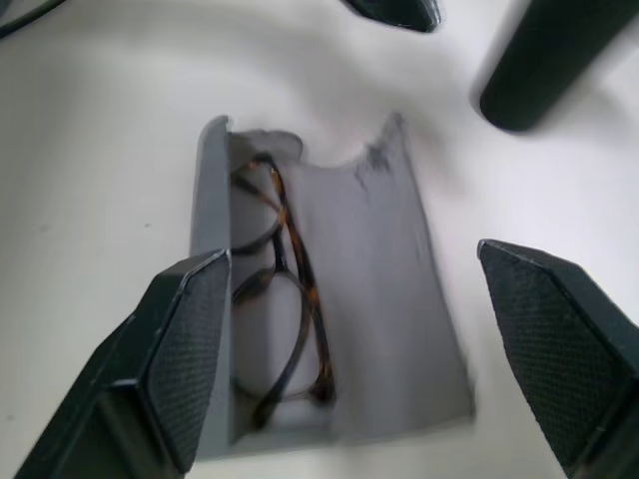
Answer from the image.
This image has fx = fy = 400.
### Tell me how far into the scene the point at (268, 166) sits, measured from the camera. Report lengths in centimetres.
Maybe 23.0 cm.

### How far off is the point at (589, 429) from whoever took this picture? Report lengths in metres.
Approximately 0.063 m.

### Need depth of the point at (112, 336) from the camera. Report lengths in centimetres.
Its depth is about 6.3 cm.

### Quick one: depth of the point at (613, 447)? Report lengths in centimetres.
Around 6.0 cm.

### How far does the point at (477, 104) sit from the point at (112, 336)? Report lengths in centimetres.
It's about 30.0 cm.

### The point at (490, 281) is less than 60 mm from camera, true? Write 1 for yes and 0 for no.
0

